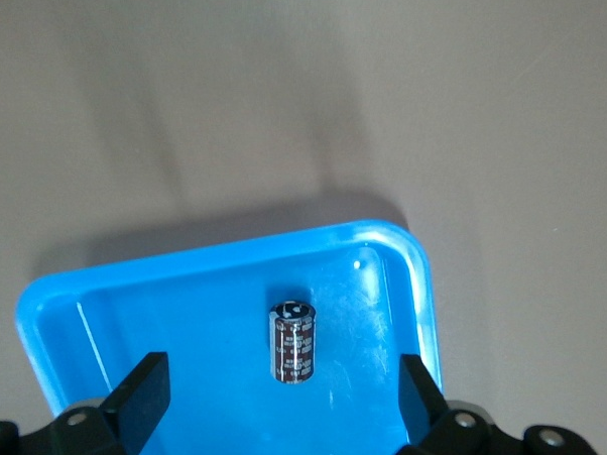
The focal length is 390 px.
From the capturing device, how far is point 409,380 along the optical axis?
0.133m

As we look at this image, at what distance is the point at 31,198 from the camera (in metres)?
0.258

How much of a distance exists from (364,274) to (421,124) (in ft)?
0.337

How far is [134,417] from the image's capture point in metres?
0.123

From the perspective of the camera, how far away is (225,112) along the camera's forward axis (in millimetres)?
239

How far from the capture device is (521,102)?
23.0cm

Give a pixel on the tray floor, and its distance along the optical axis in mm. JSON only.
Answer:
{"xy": [186, 315], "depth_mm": 275}

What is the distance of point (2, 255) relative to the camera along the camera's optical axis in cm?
27.1

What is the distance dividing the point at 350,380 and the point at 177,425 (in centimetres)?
13.8

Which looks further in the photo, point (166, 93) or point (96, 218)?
point (96, 218)

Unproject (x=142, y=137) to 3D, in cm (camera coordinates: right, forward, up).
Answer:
(-10.1, 24.5, 5.6)

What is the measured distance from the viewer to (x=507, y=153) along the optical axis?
0.783ft

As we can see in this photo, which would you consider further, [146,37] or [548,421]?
[548,421]

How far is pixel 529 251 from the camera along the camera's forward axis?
255 millimetres

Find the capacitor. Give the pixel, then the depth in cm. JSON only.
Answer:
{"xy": [293, 340], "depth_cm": 24.7}

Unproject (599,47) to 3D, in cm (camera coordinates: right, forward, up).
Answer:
(17.0, 22.1, 10.3)

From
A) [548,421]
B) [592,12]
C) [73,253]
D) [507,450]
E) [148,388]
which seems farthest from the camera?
[548,421]

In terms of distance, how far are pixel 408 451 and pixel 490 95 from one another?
213 mm

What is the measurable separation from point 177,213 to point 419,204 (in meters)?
0.157
